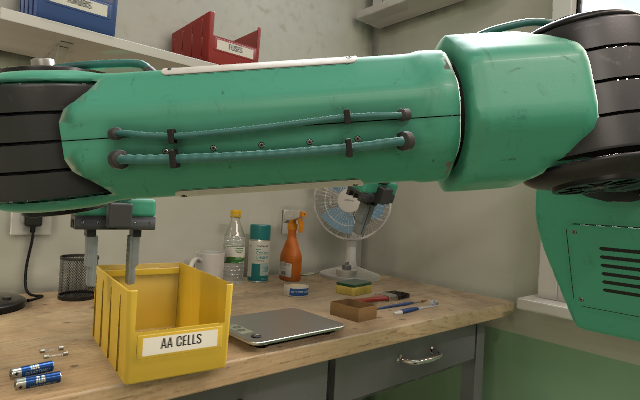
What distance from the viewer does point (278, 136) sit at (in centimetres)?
29.9

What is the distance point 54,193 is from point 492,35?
31.7cm

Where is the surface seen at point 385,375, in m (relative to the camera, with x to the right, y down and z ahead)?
(0.148, 0.398, 1.036)

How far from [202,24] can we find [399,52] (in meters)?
0.842

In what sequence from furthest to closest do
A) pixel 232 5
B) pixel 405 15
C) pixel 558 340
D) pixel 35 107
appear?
pixel 405 15, pixel 232 5, pixel 558 340, pixel 35 107

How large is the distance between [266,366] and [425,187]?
3.352ft

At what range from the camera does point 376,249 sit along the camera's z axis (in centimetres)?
176.8

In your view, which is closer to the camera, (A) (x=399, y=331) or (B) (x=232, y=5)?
(A) (x=399, y=331)

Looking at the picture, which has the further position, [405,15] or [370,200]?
[405,15]

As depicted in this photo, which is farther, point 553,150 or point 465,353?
point 465,353

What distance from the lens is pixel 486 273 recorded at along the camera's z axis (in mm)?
1420

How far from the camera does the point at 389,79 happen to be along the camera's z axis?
0.301m

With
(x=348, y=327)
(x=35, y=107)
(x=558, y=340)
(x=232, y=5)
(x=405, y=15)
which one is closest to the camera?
(x=35, y=107)

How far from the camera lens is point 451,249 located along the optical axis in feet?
4.980

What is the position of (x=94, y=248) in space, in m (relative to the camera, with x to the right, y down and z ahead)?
(-0.330, 0.071, 0.668)

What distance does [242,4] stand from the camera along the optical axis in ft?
4.730

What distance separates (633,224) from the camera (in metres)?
0.402

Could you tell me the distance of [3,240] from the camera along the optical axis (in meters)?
1.054

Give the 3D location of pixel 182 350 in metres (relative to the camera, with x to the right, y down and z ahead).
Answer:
(-0.191, 0.209, 0.635)

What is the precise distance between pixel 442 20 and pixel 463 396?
1.219 meters

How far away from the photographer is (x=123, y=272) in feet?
2.626

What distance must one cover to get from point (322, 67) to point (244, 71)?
0.053 meters

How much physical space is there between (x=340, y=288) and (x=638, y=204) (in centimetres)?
94.1
